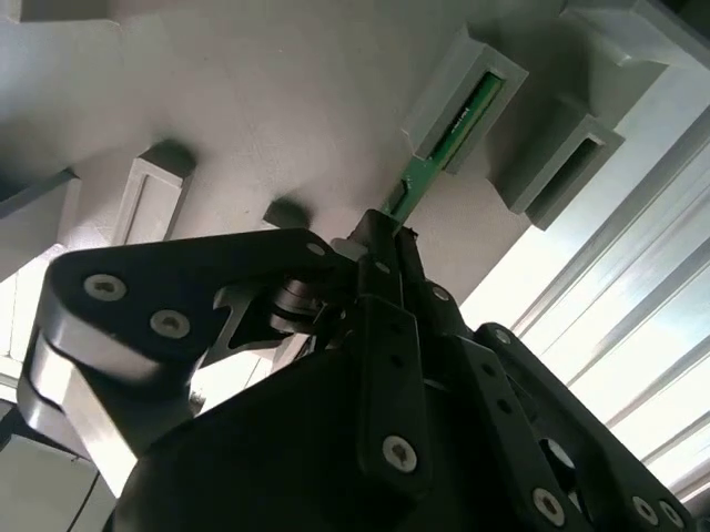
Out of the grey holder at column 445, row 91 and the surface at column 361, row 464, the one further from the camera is the grey holder at column 445, row 91.
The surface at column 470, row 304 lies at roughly 194 mm from the camera.
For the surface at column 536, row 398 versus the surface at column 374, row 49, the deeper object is the surface at column 374, row 49.
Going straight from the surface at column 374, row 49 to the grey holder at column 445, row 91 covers 27 mm.
